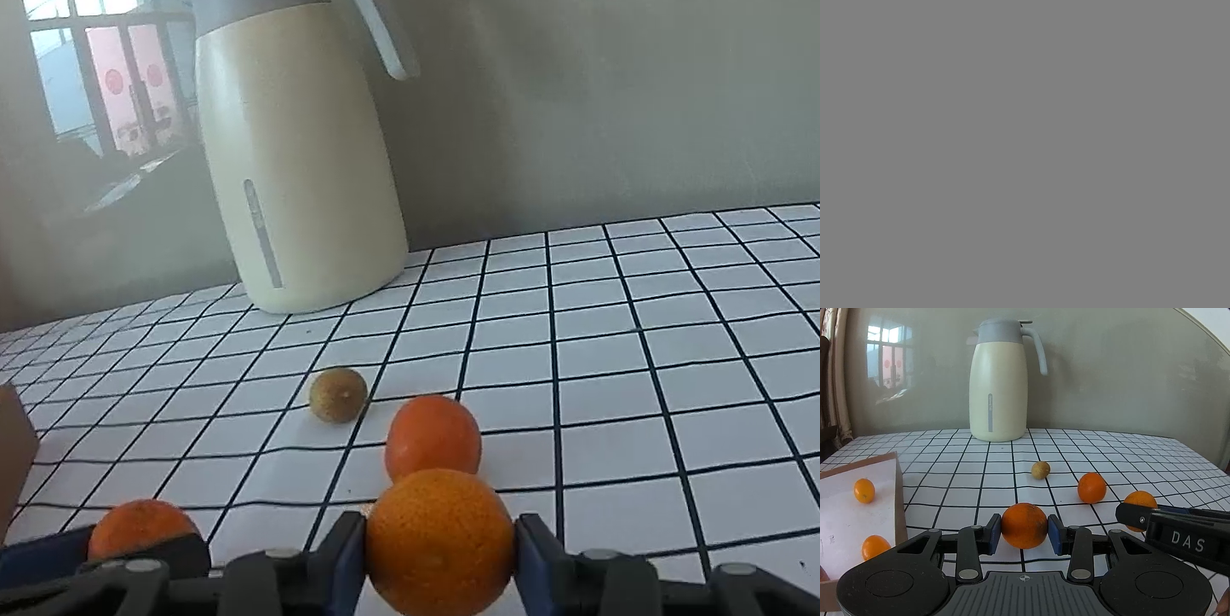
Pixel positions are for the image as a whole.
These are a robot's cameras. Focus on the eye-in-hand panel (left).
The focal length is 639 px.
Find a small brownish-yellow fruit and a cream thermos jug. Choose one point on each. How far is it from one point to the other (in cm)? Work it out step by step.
Small brownish-yellow fruit: pixel (337, 396), depth ~ 29.4 cm
Cream thermos jug: pixel (294, 138), depth ~ 39.2 cm
Difference across the image ~ 17.3 cm
Depth difference = 39.2 - 29.4 = 9.8 cm
Straight-line distance = sqrt(difference across the image**2 + depth difference**2) = sqrt(17.3**2 + 9.8**2) = 19.9 cm
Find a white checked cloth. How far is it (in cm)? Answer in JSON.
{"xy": [797, 394], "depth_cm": 24.5}
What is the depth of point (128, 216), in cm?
57.8
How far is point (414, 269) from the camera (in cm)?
48.4
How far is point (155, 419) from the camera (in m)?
0.35
